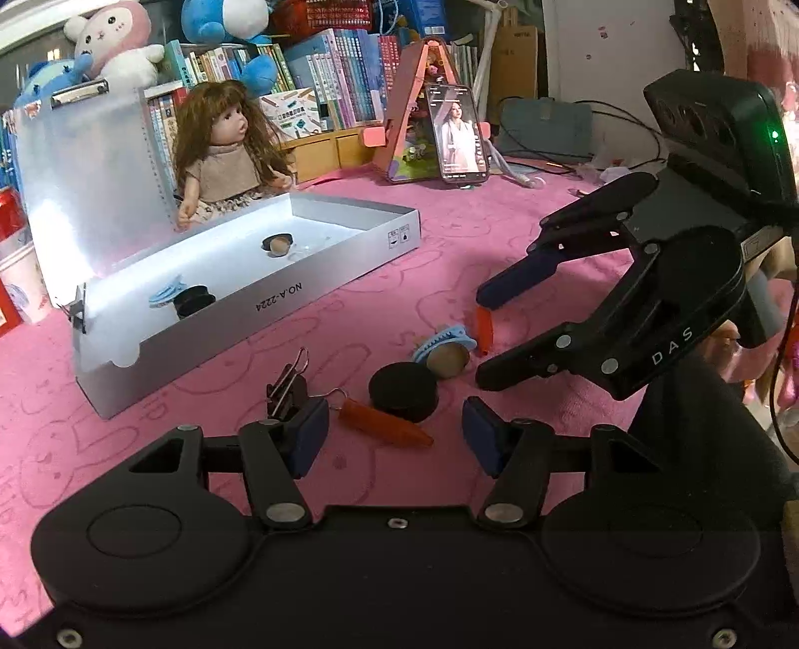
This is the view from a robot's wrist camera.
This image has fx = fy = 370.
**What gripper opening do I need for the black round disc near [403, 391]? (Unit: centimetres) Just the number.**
3.4

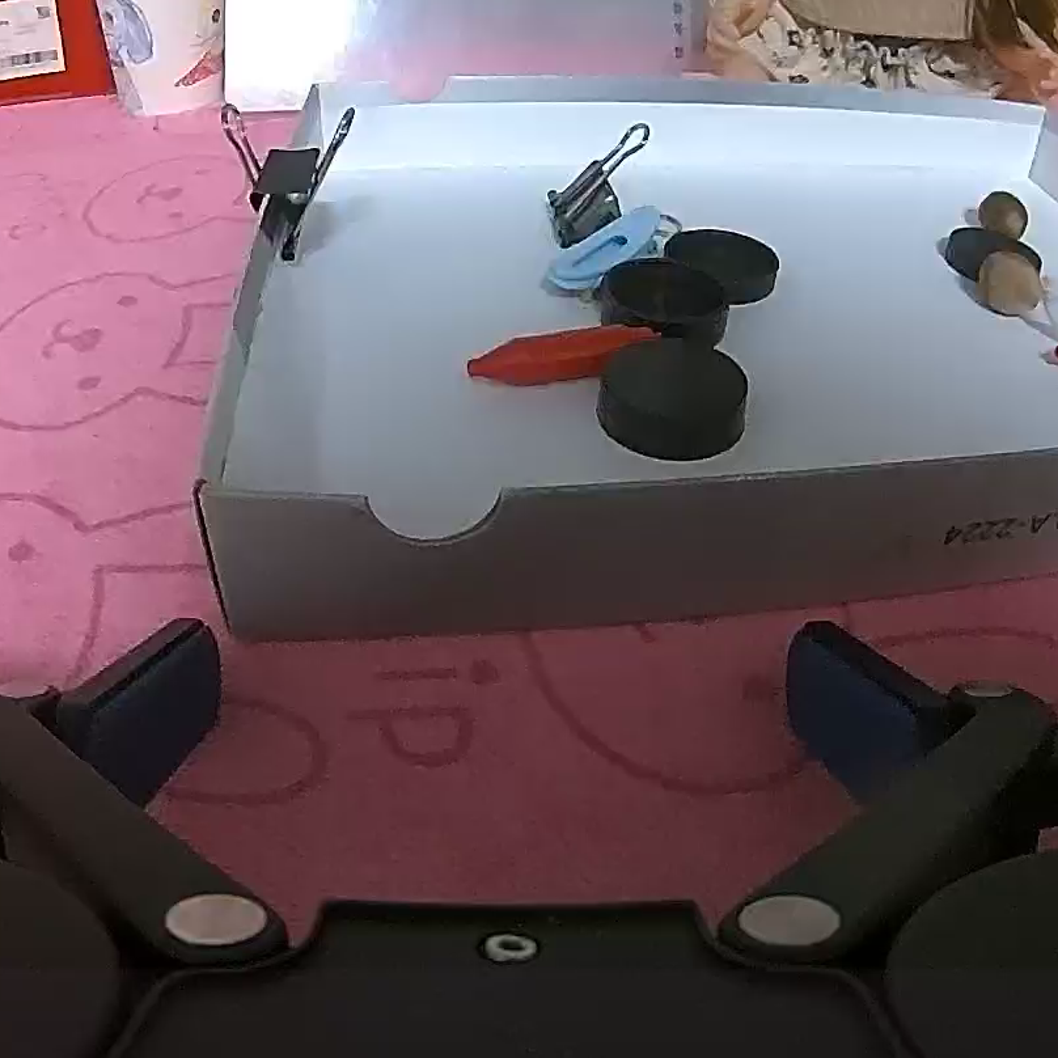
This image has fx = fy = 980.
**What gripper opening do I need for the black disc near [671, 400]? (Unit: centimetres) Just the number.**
3.2

